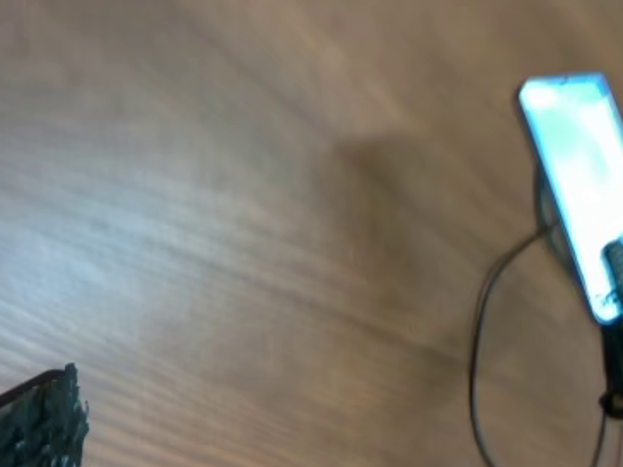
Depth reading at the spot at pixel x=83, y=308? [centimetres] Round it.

33 centimetres or so.

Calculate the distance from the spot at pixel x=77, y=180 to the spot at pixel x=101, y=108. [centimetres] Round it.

I get 5 centimetres.

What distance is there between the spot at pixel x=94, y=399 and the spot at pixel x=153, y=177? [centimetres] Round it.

~14 centimetres

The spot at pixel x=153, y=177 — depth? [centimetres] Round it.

The spot at pixel x=153, y=177 sits about 36 centimetres away.

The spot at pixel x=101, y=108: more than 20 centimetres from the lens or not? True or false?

True

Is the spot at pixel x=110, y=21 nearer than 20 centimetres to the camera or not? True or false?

False

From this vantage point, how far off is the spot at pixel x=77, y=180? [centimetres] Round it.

The spot at pixel x=77, y=180 sits about 34 centimetres away.

